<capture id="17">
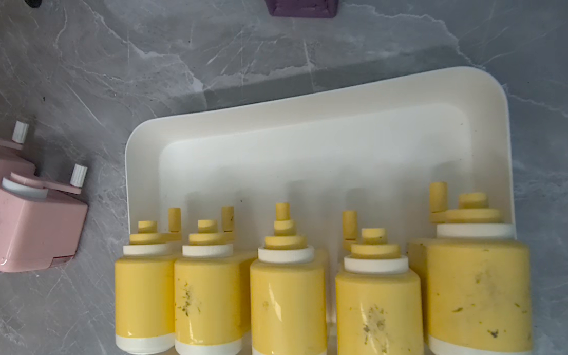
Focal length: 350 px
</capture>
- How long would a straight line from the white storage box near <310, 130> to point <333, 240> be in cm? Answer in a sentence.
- I get 8.5 centimeters.
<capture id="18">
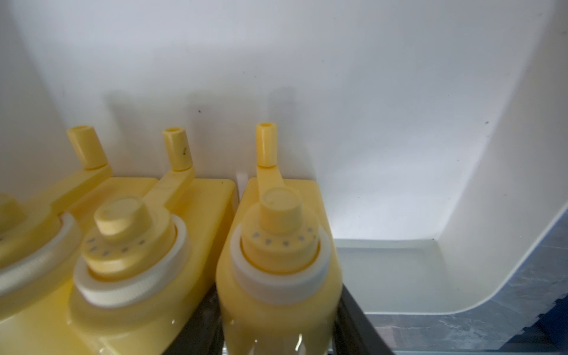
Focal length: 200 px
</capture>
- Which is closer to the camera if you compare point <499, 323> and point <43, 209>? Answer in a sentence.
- Point <43, 209> is nearer the lens.
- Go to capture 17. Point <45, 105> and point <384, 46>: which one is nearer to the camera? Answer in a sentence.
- Point <384, 46> sits closer.
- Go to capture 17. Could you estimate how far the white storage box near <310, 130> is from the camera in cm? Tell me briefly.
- Roughly 29.3 centimeters from the viewpoint.
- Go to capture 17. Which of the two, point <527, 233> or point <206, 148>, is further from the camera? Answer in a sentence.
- Point <206, 148> is further.
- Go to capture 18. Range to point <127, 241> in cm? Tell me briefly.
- 6.5 centimeters, roughly.
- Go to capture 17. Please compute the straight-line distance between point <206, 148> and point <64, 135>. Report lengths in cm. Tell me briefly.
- About 16.5 centimeters apart.
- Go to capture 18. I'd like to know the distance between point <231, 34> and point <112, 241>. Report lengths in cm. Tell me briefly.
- Straight line: 9.4 centimeters.
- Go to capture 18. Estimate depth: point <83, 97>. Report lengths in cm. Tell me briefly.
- Somewhere near 10.9 centimeters.
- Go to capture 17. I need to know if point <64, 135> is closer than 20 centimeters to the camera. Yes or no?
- No
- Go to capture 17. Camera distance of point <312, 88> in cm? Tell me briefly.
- 30.1 centimeters.
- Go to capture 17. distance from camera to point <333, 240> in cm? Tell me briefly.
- Maybe 27.9 centimeters.
